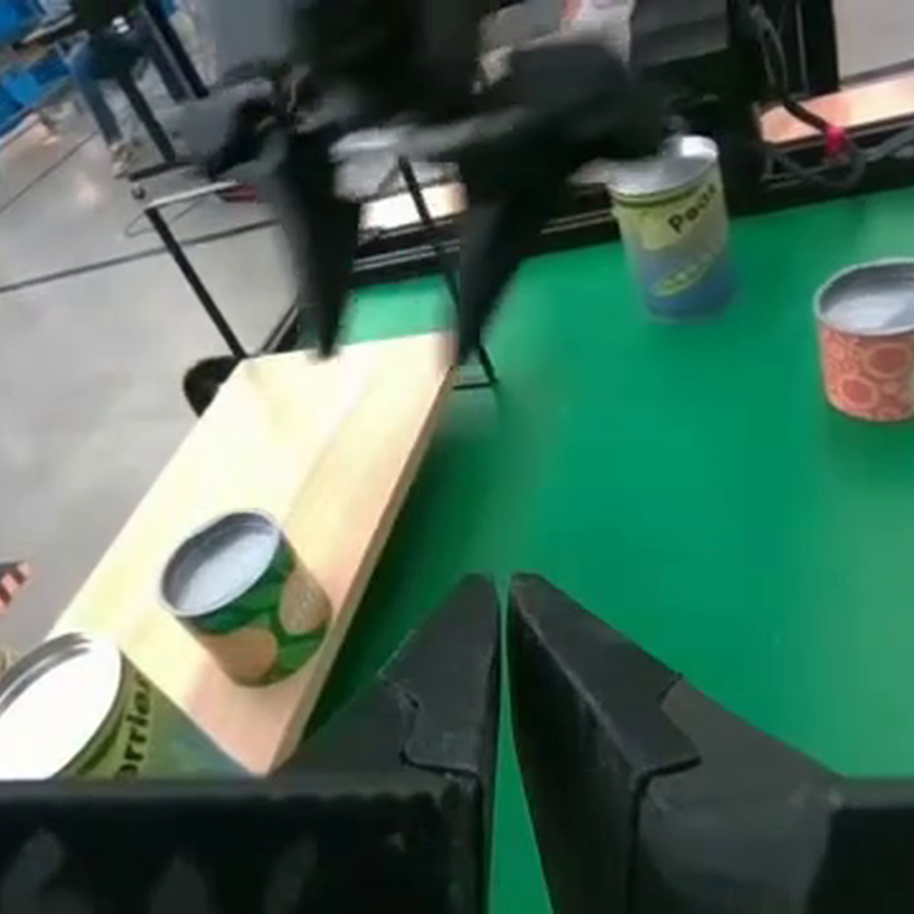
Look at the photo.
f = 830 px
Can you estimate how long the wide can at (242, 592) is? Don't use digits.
three inches

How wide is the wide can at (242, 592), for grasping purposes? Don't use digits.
two inches

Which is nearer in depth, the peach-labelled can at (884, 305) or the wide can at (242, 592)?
the wide can

